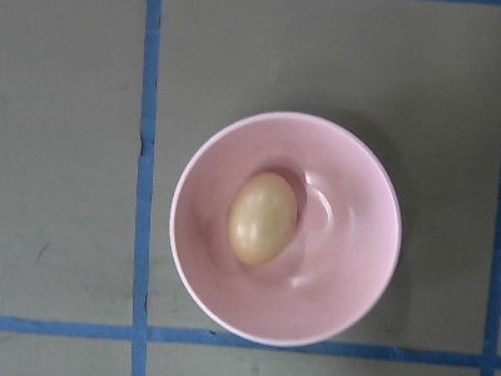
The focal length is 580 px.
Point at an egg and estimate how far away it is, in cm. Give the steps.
Position in the image: (262, 216)
Endpoints: (261, 173), (261, 262)
Size in the image = 262 − 173 = 89 px
True size ≈ 5.6 cm
Depth = focal length × true size / size in the image = 580 × 5.6 / 89 = 36.5 cm
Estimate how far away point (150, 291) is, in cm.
39.9
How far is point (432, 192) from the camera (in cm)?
38.7
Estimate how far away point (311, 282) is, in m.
0.381
